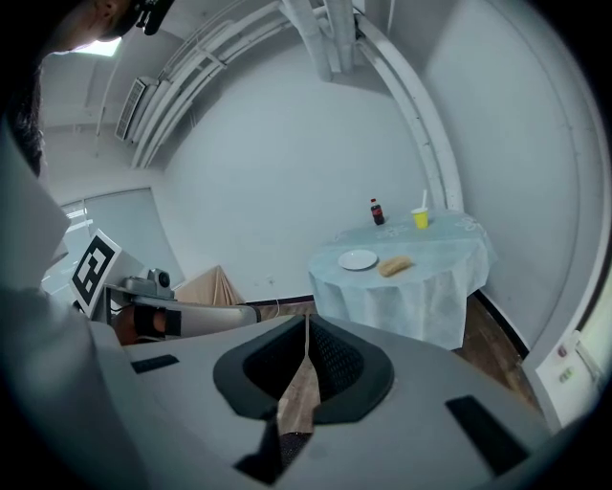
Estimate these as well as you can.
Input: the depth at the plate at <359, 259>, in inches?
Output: Roughly 20 inches.
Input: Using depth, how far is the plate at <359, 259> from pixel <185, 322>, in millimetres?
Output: Roughly 510 millimetres.
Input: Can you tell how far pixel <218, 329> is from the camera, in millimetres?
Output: Roughly 86 millimetres.
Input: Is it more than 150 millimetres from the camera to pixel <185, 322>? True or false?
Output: False.
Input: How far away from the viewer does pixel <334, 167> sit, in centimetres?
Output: Roughly 110 centimetres.
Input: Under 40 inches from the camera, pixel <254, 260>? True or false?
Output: False.
